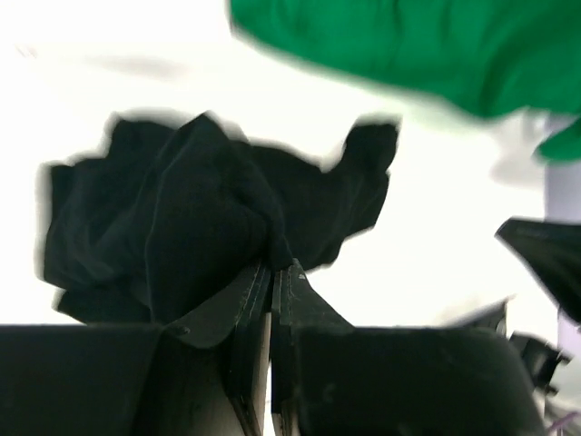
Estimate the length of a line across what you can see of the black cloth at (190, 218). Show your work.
Actual size ~ 35.7 cm
Endpoints: (51, 217), (375, 221)
Size in pixels = sqrt((375 - 51)**2 + (221 - 217)**2) = 324 px
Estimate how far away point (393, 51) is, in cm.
44.6
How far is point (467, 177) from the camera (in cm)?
57.9
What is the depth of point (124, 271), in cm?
27.0
